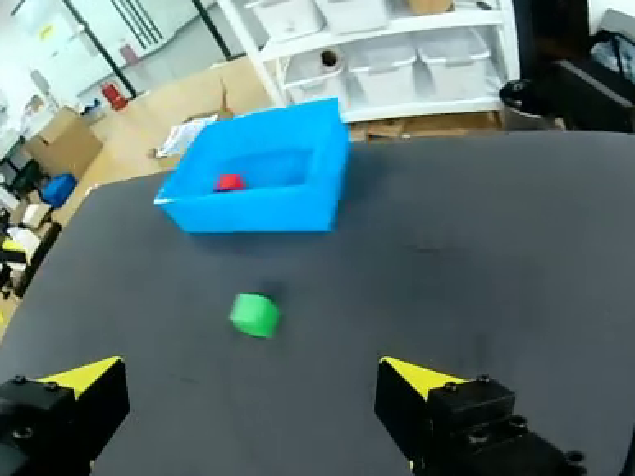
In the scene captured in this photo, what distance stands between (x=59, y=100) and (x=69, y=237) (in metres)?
4.45

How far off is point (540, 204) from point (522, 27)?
4.276 ft

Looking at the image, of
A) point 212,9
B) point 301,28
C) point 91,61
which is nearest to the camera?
point 301,28

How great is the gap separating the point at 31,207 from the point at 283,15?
303.8cm

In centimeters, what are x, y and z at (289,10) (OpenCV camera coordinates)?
(-8.2, -94.5, 121.9)

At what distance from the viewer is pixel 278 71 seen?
1.58 meters

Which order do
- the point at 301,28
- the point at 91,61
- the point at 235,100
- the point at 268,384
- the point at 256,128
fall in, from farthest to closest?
the point at 91,61 → the point at 235,100 → the point at 301,28 → the point at 256,128 → the point at 268,384

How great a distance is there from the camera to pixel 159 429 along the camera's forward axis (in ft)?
0.95

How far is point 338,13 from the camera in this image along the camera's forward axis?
44.03 inches

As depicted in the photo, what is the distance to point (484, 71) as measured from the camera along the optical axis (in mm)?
1218

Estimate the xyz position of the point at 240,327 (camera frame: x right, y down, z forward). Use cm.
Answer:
(-7.3, 8.7, 32.1)

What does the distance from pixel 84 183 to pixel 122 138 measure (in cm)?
57.9

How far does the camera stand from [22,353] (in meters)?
0.43

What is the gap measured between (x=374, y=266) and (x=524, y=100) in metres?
1.24

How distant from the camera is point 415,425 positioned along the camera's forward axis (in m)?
0.09

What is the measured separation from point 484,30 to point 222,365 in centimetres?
168.6

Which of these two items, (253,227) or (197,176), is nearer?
(253,227)

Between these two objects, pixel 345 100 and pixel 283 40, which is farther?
pixel 345 100

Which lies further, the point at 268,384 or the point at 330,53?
the point at 330,53

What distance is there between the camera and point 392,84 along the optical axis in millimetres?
1392

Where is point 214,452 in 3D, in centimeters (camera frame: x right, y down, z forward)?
(-8.7, 19.6, 26.2)

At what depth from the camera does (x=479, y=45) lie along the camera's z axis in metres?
1.21

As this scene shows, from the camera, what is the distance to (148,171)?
2.16m
